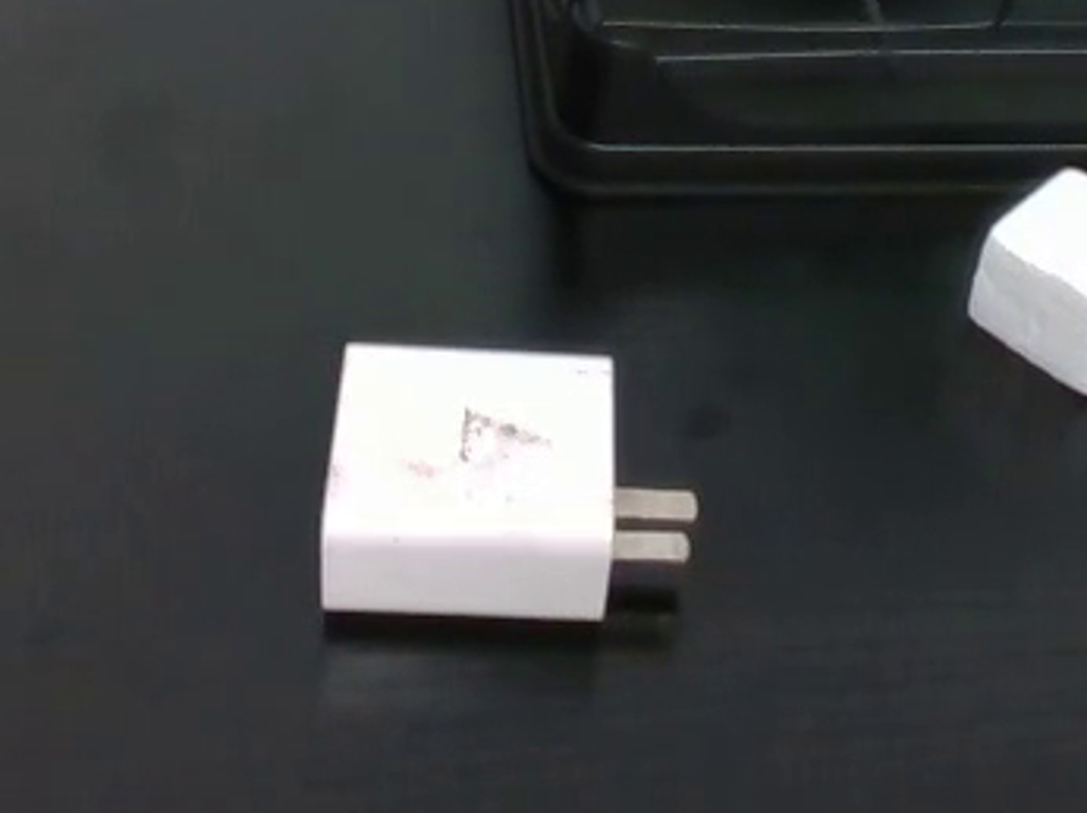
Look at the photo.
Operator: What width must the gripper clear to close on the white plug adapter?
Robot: 2.0 inches
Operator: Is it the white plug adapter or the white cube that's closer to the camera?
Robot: the white plug adapter
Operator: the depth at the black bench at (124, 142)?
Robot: 17.5 inches
